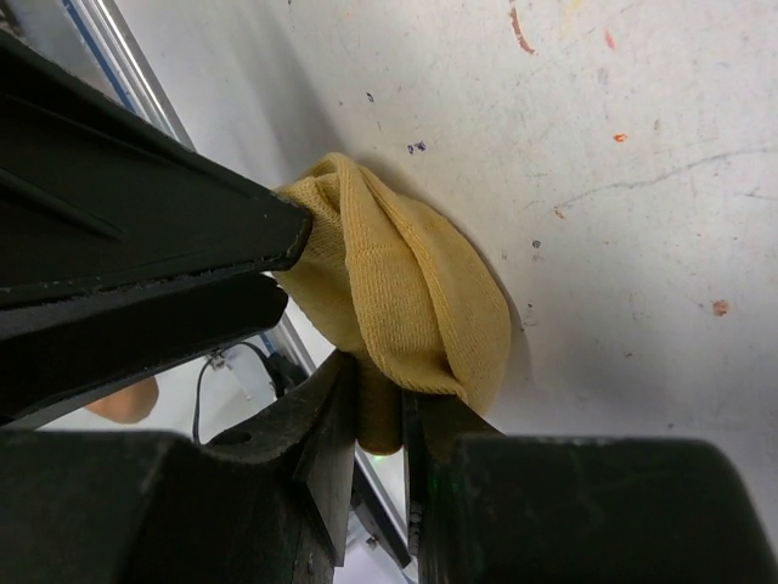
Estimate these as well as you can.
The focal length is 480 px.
Q1. What is the distance that the fingertips are from the mustard-yellow socks seen at 413,286, in cm? Format: JSON
A1. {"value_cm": 5.1}

